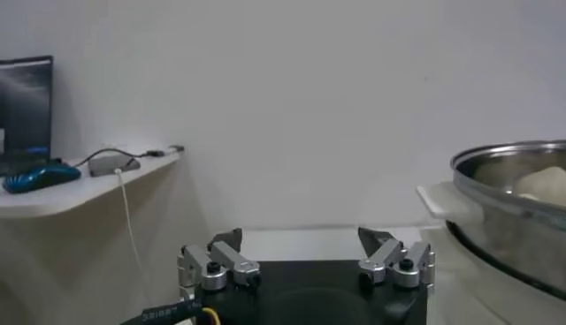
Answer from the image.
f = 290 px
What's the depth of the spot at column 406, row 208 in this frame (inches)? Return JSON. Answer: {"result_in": 25.8}
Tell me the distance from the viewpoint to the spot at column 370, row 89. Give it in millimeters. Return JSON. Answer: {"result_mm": 609}
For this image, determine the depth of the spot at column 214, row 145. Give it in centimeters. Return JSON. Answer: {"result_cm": 68.8}
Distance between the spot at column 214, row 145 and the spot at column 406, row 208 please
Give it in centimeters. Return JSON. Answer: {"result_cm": 46.4}
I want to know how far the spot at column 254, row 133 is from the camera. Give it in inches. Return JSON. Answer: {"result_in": 26.3}
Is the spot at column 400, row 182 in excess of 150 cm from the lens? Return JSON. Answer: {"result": false}
